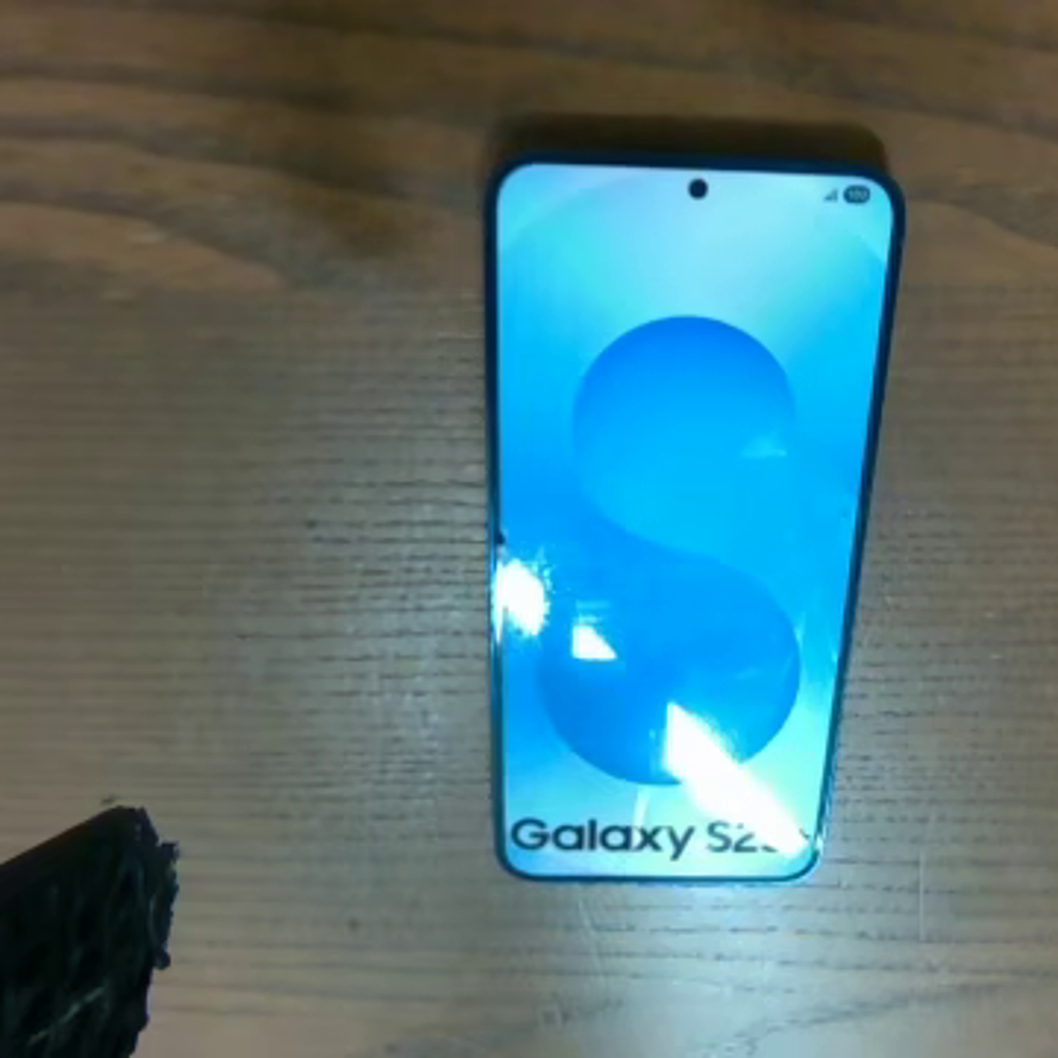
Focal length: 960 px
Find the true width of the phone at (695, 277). About 7 centimeters across.
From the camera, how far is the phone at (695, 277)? It's about 17 centimeters away.
